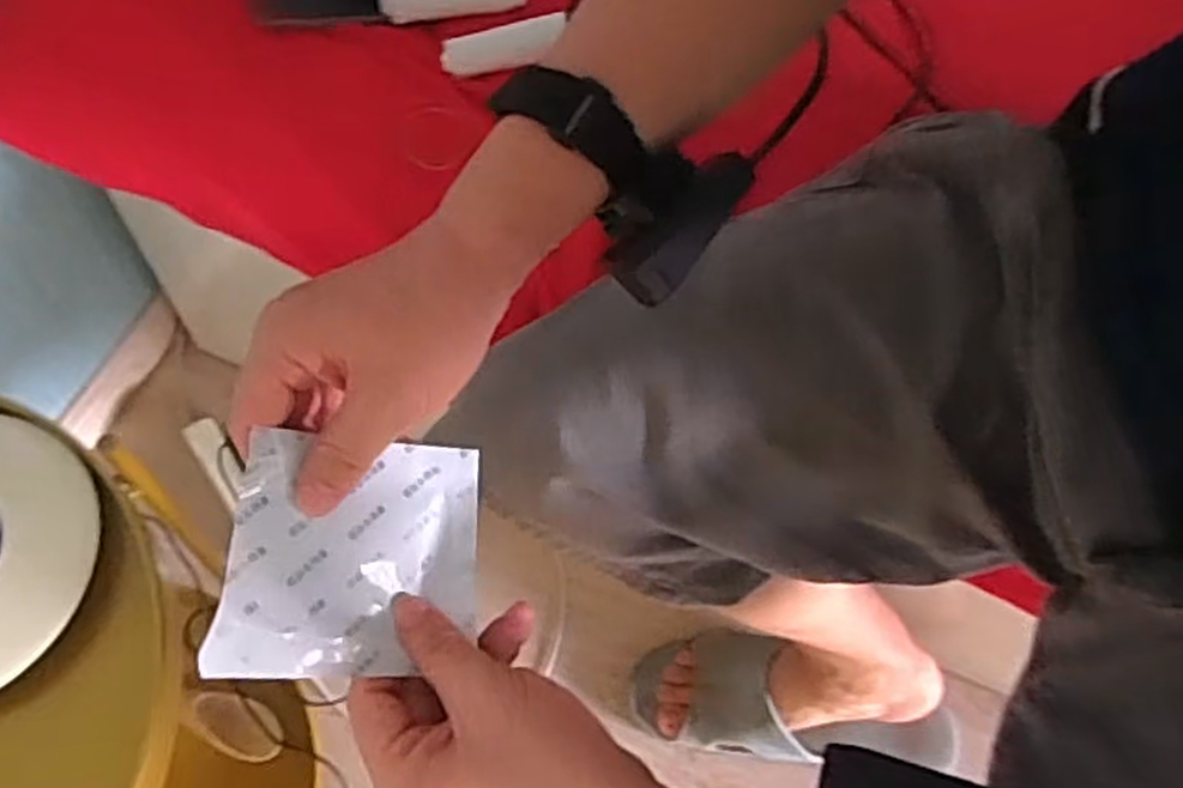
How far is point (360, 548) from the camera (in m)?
0.39
